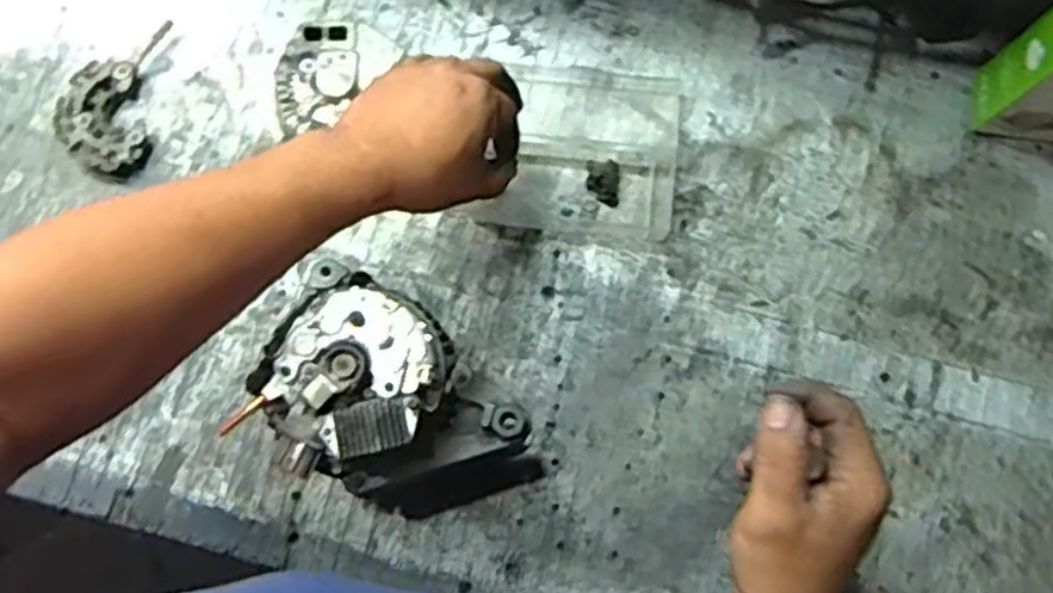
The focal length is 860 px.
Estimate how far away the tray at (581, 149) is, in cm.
70.1
